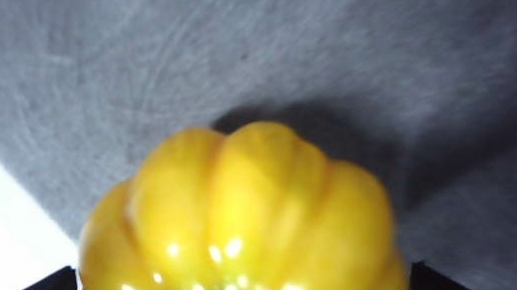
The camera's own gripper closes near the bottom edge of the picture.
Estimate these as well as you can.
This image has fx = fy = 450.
The pumpkin at 239,262: offset from the fingertips, in the hand frame? Use a full sentence.

The TCP reaches the pumpkin at 239,262 after a tool-frame translation of 0.2 cm to the left, 2.4 cm up and 2.9 cm back.

